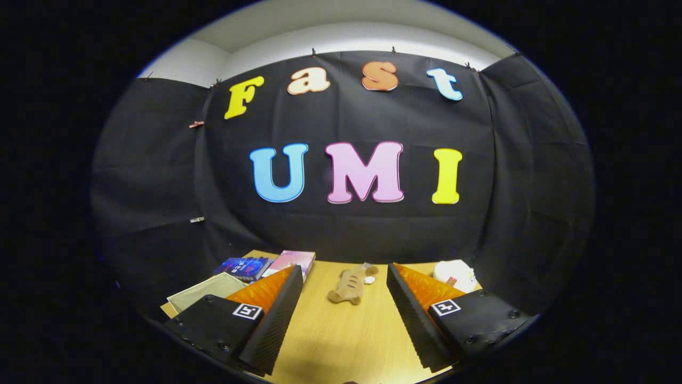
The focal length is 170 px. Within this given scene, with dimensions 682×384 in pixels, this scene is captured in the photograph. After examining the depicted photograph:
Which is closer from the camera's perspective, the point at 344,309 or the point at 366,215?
the point at 344,309

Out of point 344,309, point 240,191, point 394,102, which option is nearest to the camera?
point 344,309

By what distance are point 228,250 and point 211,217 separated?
0.294 m

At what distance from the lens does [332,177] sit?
2.646ft

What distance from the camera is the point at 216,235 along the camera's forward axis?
948 millimetres

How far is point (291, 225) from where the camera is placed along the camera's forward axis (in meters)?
0.894

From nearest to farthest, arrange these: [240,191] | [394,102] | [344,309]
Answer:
[344,309] → [394,102] → [240,191]

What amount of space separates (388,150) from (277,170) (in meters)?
0.556

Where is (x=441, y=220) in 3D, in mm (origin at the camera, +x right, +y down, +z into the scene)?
(489, 124, 793)

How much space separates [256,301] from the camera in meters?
0.078

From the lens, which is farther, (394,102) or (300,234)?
(300,234)

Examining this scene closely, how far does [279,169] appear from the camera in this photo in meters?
0.830

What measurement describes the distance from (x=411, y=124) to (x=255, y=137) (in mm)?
804

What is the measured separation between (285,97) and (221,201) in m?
0.831

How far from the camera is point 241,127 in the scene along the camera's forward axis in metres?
0.805

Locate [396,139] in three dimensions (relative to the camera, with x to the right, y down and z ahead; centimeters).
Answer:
(23.1, -31.0, 73.3)

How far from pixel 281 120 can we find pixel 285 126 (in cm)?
5.0

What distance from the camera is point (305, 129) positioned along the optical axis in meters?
0.769

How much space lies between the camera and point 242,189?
890 mm

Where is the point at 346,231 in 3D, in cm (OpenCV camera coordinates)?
(0.3, 18.5, 85.9)

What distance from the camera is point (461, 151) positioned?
70.1cm

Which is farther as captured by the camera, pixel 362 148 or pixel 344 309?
pixel 362 148

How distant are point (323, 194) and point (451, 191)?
634 millimetres
